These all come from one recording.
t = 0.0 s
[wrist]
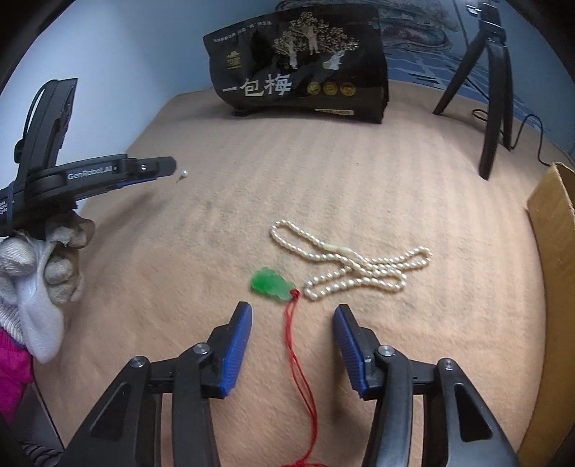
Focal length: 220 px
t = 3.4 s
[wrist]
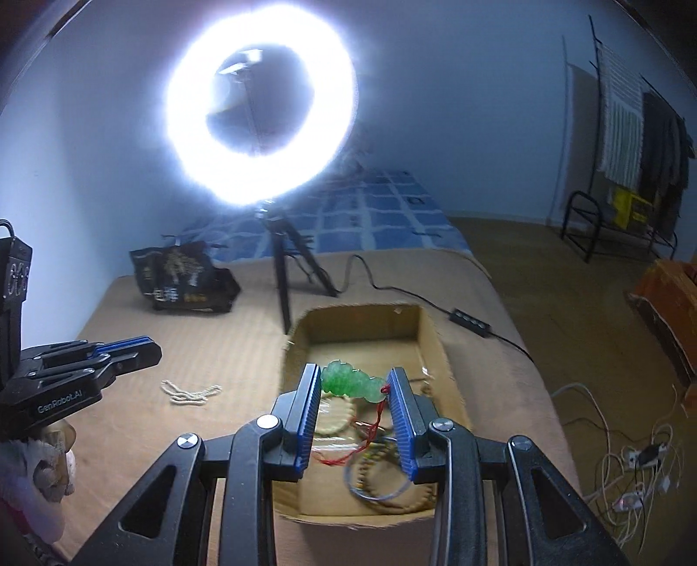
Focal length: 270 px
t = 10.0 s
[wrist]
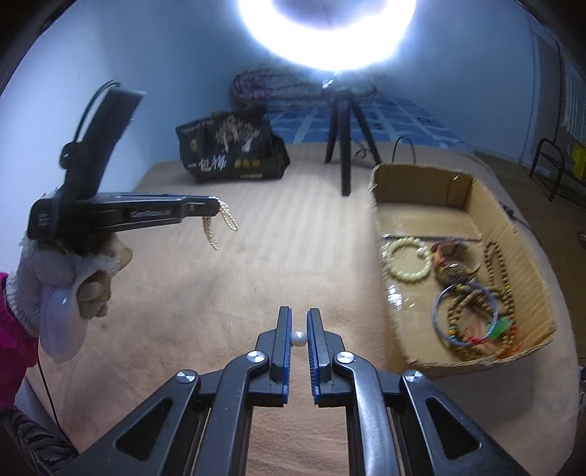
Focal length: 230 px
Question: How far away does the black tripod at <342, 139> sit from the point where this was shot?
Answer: 32.0 cm

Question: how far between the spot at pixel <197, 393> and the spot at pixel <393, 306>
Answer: 12.7 cm

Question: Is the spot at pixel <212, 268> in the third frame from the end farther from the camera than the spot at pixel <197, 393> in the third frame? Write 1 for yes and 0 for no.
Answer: 1

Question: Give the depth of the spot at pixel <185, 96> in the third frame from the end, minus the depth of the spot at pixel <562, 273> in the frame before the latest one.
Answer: -69.4 cm

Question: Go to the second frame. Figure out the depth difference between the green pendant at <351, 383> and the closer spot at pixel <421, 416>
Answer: 3.3 cm

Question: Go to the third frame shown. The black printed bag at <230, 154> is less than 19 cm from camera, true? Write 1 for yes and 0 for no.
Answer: 0

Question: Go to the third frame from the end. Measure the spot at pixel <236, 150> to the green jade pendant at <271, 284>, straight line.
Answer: 16.9 cm

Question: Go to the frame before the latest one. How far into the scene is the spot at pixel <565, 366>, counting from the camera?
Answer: 66.9 cm

